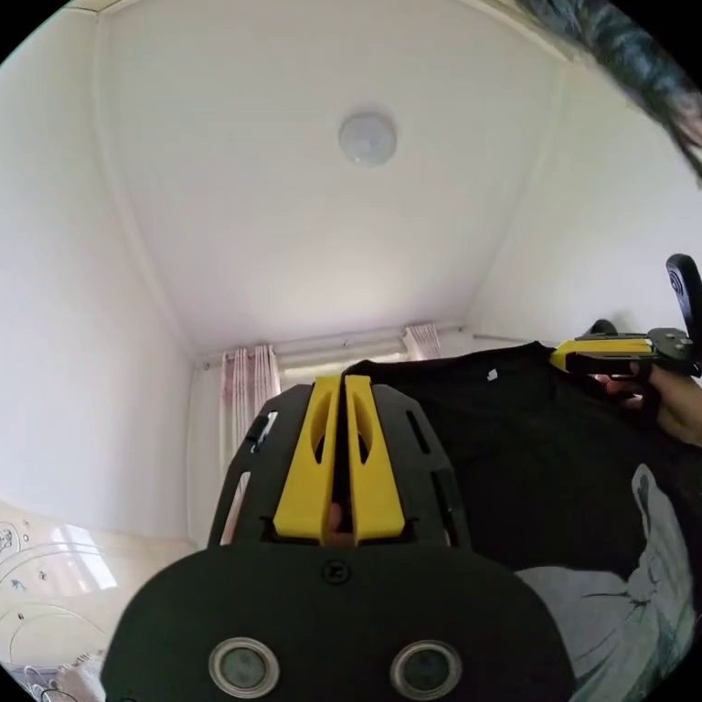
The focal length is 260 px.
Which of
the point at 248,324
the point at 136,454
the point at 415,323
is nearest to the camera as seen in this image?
the point at 136,454

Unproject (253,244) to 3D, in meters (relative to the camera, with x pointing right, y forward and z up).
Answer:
(-0.850, 2.081, 0.951)

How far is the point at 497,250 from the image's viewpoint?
2.763 m

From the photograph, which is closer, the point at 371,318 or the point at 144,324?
the point at 144,324

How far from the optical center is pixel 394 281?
9.260 feet

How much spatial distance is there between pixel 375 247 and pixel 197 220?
1.629 meters

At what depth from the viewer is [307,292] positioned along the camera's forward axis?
2640 millimetres

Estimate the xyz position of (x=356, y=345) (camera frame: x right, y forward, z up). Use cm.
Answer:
(7.6, 323.4, 6.3)

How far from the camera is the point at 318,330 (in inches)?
122.43

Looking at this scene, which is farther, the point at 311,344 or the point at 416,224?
the point at 311,344

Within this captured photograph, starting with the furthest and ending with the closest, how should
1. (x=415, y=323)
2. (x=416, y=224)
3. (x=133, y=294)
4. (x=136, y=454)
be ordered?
(x=415, y=323), (x=416, y=224), (x=133, y=294), (x=136, y=454)

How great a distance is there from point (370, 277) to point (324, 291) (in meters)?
0.517

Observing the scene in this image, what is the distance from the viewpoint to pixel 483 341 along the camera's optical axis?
3.314 metres

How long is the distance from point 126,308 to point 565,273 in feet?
13.264

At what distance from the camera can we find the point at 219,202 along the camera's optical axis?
5.595 feet

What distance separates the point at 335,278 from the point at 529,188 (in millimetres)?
2404

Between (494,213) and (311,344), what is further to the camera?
(311,344)

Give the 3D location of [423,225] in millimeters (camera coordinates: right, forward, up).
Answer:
(719, 2337, 1245)

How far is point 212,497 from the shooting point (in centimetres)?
189.7

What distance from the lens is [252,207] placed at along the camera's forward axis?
71.81 inches

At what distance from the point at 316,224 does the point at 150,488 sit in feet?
8.453

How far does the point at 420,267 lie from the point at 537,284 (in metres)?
1.347

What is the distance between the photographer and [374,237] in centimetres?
233.6
